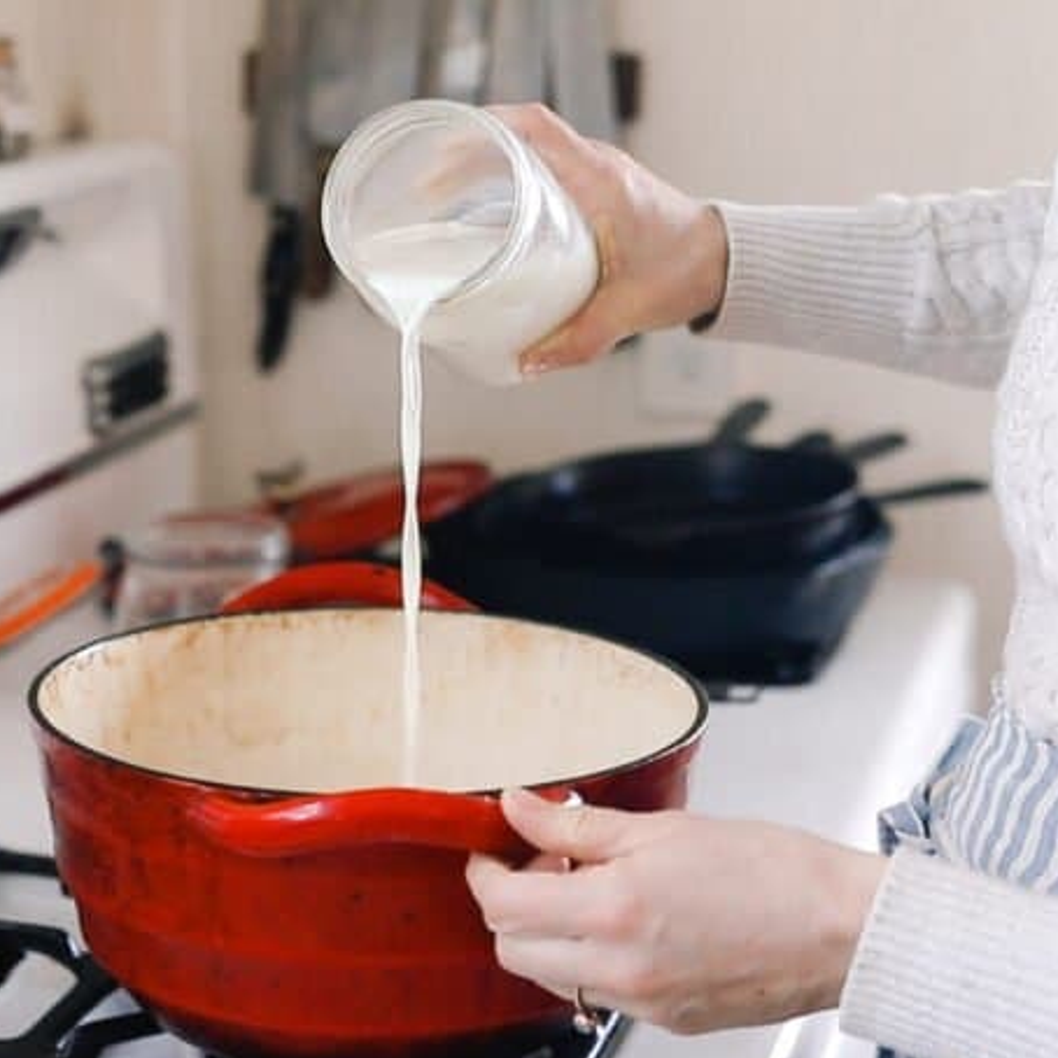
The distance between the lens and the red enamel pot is 1.27 metres.
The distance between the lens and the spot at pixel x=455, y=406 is 2.04 metres.
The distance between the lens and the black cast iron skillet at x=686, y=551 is 1.78 metres.
